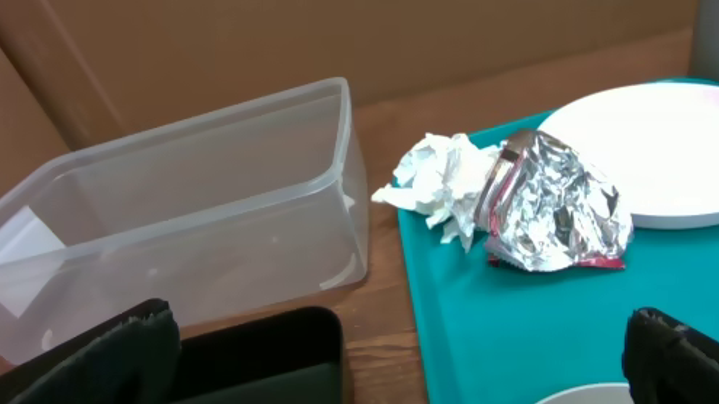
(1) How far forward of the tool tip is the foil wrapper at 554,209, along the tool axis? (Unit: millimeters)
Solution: 186 mm
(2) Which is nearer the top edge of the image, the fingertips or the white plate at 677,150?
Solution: The white plate at 677,150
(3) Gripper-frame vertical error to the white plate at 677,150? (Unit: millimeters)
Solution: Down by 85 mm
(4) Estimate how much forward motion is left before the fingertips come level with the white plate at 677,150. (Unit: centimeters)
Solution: 26.4 cm
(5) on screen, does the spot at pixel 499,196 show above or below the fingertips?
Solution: Above
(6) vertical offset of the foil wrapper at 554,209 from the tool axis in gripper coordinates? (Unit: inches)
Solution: Down by 3.6 in
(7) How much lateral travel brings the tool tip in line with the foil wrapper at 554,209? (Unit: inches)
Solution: Right by 3.8 in
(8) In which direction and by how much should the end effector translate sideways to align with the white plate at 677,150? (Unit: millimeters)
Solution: Right by 216 mm
